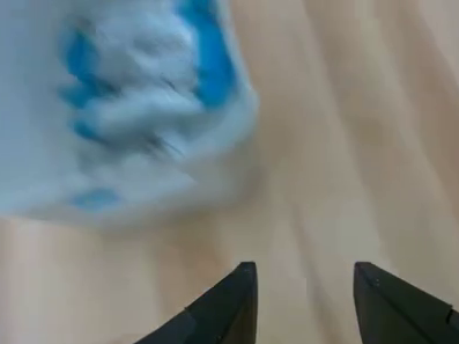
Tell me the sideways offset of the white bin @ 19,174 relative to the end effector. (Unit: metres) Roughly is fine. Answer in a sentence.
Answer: Measured left/right from the fingertips, the white bin @ 19,174 sits 0.15 m left.
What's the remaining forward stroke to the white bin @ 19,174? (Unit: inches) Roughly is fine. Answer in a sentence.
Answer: Projected onto the approach axis, the distance from the fingertips to the white bin @ 19,174 comes to 4 in.
